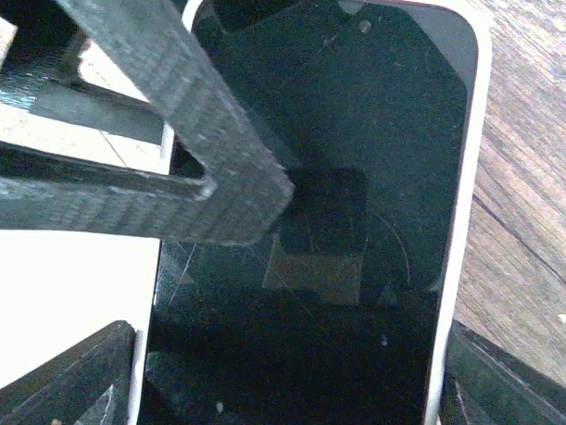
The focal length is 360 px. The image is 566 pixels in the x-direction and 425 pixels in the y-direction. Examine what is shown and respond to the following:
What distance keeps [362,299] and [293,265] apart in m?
0.018

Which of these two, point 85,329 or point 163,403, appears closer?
point 163,403

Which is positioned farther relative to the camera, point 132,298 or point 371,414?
point 132,298

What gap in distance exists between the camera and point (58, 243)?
0.200 meters

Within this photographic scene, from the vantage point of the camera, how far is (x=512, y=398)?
0.069 m

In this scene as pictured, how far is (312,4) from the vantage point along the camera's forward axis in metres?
0.086

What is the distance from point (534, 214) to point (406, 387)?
0.435 ft

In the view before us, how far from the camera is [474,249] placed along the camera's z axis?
0.173 m

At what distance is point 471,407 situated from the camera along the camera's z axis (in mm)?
83

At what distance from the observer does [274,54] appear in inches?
3.44

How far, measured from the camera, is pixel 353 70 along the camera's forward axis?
0.282ft

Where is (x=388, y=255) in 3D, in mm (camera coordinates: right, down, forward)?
(25, 10, 86)

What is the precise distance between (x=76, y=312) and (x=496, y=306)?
0.213 m

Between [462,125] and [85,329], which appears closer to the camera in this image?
[462,125]

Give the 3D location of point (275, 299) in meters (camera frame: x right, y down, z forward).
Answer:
(-0.002, 0.021, 0.088)

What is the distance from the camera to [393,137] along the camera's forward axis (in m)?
0.085

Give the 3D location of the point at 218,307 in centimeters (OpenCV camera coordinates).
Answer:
(-1.6, 2.4, 9.0)

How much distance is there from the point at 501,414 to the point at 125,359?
0.296 feet

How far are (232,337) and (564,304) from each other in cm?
16.0

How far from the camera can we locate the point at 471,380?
82 millimetres

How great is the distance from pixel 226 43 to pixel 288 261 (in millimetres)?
55
